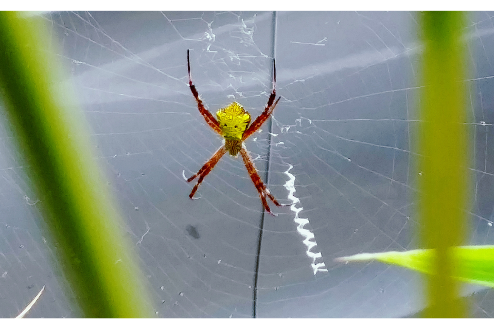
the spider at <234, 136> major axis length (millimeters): 50
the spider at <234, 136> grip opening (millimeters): 29
